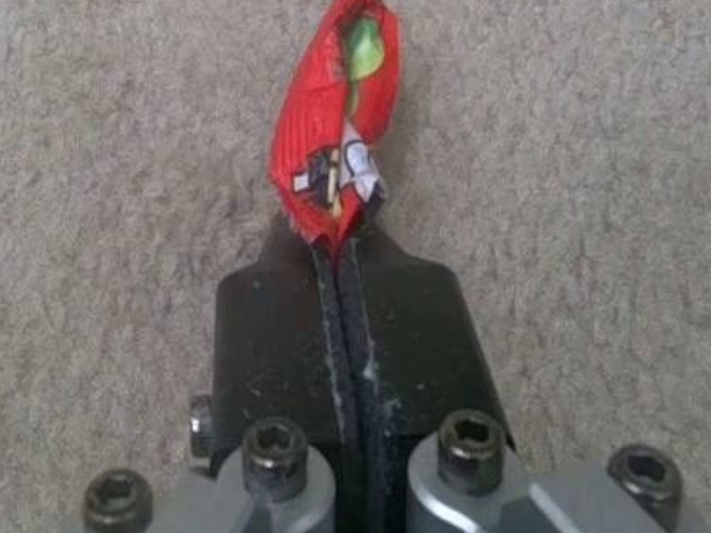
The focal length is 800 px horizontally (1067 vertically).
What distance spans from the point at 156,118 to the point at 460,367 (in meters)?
0.067

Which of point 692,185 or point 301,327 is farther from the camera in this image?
point 692,185

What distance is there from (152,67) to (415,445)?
0.077 metres

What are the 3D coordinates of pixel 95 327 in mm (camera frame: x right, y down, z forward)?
(-44, 8, 129)

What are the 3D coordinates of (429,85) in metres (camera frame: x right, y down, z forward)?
(0.013, -0.026, 0.152)

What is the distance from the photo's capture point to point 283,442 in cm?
9.5

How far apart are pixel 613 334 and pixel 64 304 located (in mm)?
94

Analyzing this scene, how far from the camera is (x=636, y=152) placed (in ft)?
0.508

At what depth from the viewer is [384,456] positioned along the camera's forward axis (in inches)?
3.96

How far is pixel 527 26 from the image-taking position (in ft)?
0.522

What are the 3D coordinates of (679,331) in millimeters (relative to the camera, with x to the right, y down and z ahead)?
(55, 8, 145)

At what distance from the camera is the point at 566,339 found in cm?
14.1

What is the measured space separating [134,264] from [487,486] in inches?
2.70

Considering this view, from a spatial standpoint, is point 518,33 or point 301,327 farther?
point 518,33

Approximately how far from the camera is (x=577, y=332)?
0.466 feet

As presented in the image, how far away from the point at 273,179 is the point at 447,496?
0.052 metres

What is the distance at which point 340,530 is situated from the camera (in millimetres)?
102

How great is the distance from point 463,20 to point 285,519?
9.3cm

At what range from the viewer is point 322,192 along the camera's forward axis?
0.413ft

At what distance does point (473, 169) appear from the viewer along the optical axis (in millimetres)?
148
